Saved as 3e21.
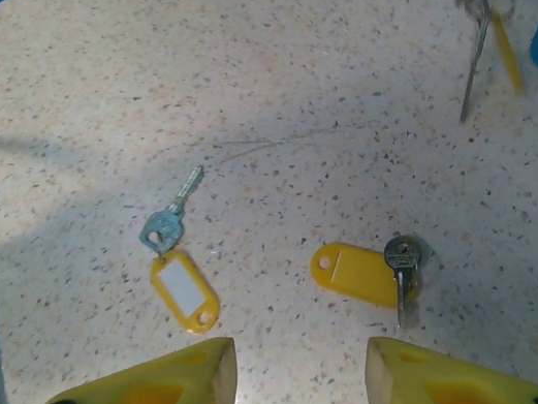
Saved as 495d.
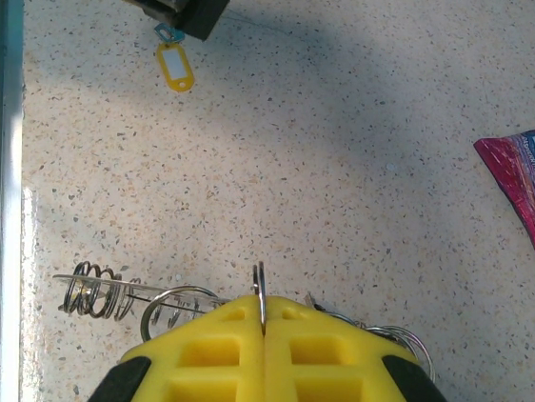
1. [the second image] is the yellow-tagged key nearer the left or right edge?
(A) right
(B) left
(B) left
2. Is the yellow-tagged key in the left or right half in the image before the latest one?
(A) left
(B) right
(B) right
